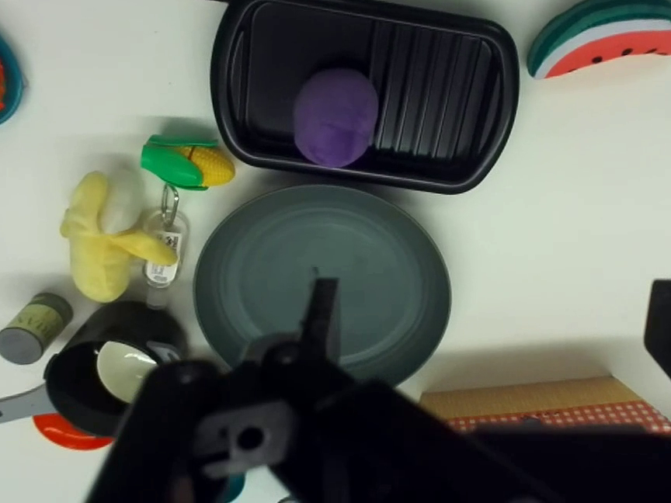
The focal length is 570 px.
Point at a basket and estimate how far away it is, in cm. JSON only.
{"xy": [533, 400], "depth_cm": 60.4}
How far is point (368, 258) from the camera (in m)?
0.58
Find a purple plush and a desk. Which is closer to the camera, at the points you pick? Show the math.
Purple plush: pixel (336, 119), depth: about 45.2 cm
Desk: pixel (566, 209), depth: about 55.4 cm
Comparison: 45.2 < 55.4
Closer to the camera: purple plush
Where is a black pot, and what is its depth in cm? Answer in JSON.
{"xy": [133, 324], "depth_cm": 55.1}
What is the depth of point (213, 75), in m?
0.47
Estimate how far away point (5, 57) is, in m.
0.48
